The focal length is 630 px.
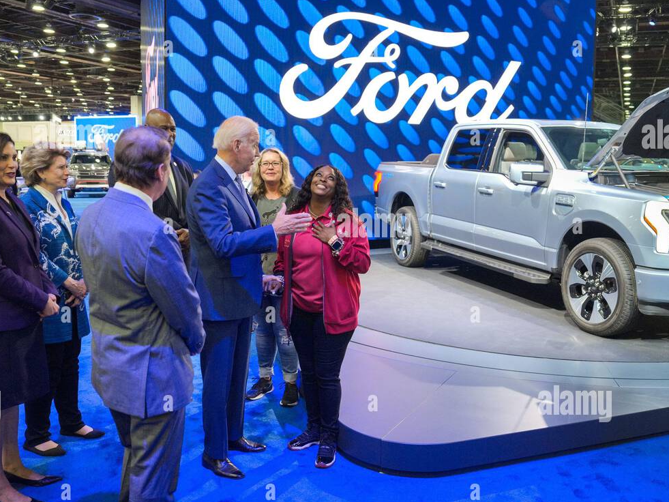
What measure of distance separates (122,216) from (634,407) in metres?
3.00

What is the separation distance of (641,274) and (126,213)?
3.88 m

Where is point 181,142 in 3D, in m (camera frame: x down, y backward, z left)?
(-1.36, -8.00, 1.90)

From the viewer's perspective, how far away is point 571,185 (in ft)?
17.3

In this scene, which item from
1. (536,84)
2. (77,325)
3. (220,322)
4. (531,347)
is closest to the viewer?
(220,322)

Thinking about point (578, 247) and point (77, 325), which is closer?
point (77, 325)

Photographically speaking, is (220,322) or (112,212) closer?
(112,212)

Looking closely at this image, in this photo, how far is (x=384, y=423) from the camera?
3.37 metres

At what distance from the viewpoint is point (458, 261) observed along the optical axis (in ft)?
27.4

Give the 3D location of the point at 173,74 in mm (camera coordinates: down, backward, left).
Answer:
(-2153, -7845, 1958)

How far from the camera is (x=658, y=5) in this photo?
18.6m

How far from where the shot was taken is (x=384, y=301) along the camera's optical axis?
20.3 feet

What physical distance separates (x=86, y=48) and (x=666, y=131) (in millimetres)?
25454

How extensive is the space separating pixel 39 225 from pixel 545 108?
31.5 feet

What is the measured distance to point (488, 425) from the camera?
332 centimetres

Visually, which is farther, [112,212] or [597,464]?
[597,464]

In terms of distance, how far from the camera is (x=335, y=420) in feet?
11.1

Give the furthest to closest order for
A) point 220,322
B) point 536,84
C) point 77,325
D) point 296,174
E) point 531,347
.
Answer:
1. point 536,84
2. point 296,174
3. point 531,347
4. point 77,325
5. point 220,322

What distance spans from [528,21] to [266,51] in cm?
499

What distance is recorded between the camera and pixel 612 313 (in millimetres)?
4838

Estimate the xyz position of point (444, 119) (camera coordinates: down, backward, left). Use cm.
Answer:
(-214, -1011, -179)

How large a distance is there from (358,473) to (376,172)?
6.15 metres

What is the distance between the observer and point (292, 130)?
29.1 feet
